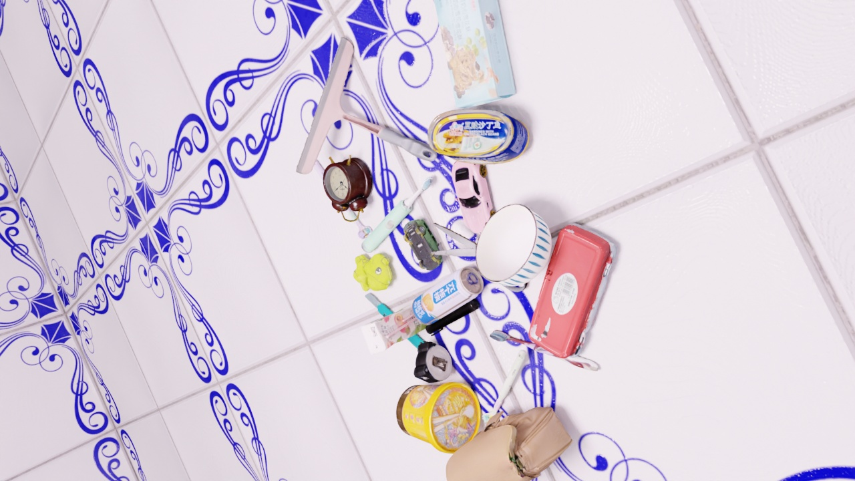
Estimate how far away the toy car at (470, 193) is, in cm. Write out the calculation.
Edges: (465, 162), (479, 234)
Physical size ≈ 11.3 cm
Size in the image = √((479 - 465)² + (234 - 162)²) = 73 px
Focal length ≈ 610 px
Distance from the camera = focal length × physical size / size in the image = 610 × 11.3 / 73 = 94.4 cm
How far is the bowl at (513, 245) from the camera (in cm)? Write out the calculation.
Edges: (513, 204), (513, 287)
Physical size ≈ 11.9 cm
Size in the image = 287 - 204 = 83 px
Distance from the camera = focal length × physical size / size in the image = 610 × 11.9 / 83 = 87.5 cm
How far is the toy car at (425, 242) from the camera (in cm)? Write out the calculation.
Edges: (410, 220), (436, 268)
Physical size ≈ 9.2 cm
Size in the image = √((436 - 410)² + (268 - 220)²) = 55 px
Distance from the camera = focal length × physical size / size in the image = 610 × 9.2 / 55 = 102.0 cm
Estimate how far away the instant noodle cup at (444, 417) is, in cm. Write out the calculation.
Edges: (396, 417), (481, 417)
Physical size ≈ 15.0 cm
Size in the image = 481 - 396 = 85 px
Distance from the camera = focal length × physical size / size in the image = 610 × 15.0 / 85 = 107.6 cm
